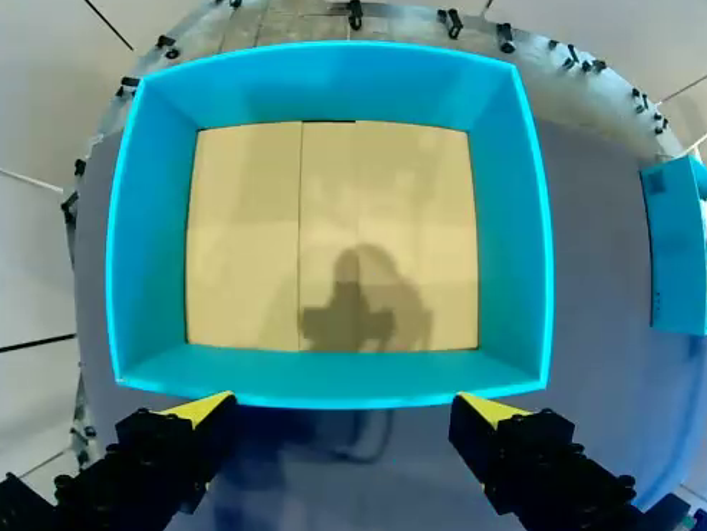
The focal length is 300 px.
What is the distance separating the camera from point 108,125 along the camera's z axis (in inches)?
43.49

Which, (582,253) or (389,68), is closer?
(389,68)

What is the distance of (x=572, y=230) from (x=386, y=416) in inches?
14.43

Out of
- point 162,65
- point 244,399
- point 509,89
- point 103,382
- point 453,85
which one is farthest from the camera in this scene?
point 162,65

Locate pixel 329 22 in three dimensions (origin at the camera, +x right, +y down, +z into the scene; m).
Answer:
(-0.114, -1.243, 1.175)

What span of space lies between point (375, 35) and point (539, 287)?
1.507m

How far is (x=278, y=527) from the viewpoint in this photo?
318 mm

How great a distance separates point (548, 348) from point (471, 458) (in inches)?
6.76

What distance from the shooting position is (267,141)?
0.342 metres

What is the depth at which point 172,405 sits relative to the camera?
12.81 inches

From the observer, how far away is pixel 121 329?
20.3cm

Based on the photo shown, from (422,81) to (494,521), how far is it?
0.631m

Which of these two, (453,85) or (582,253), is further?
(582,253)

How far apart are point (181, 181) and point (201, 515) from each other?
1.650ft

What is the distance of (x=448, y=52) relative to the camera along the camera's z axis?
0.215 meters

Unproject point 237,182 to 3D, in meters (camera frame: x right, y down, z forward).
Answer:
(-0.139, -0.101, 0.339)

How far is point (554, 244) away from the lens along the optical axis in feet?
1.159

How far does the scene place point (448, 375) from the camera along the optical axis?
24.5 centimetres

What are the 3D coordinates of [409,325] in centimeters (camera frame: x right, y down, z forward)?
(6.4, 6.7, 33.7)

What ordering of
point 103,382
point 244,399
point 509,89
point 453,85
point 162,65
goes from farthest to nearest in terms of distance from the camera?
point 162,65
point 103,382
point 453,85
point 509,89
point 244,399

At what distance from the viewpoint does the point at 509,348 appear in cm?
26.4

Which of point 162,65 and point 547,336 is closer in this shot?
point 547,336

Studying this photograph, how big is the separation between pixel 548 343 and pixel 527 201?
0.123 m
